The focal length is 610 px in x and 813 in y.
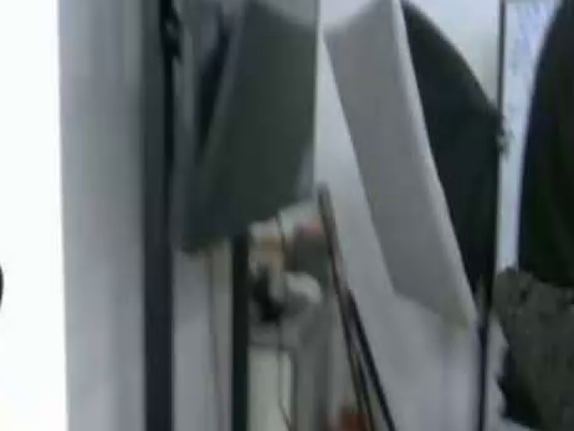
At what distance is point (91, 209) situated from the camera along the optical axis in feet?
2.837

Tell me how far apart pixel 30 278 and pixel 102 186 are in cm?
15.3

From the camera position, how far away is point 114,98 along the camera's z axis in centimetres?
91.6

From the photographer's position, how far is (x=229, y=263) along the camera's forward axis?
1429 mm

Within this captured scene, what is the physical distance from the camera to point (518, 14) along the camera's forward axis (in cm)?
247.4

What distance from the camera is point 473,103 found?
5.793ft

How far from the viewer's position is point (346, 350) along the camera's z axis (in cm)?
274.4

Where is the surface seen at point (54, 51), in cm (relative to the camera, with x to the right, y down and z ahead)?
(-31.0, -16.3, 77.9)

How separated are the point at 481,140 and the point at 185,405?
3.471 feet

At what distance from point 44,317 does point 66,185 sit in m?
0.144

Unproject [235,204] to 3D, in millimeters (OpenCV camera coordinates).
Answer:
(-82, -11, 917)

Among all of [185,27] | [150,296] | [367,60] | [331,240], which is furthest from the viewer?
[331,240]

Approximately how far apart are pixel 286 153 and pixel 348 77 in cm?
66.0

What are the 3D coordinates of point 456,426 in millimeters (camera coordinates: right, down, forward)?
(812, 781, 3018)

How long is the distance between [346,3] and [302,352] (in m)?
1.368

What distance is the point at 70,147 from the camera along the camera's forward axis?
0.815m

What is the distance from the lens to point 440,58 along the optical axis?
1.651m

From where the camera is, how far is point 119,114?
934 millimetres

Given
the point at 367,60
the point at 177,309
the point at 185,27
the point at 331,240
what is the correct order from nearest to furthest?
the point at 185,27
the point at 177,309
the point at 367,60
the point at 331,240

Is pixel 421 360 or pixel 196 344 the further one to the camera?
pixel 421 360

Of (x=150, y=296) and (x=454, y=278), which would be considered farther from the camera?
(x=454, y=278)

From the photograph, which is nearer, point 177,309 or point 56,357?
point 56,357

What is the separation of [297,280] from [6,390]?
170.7 cm
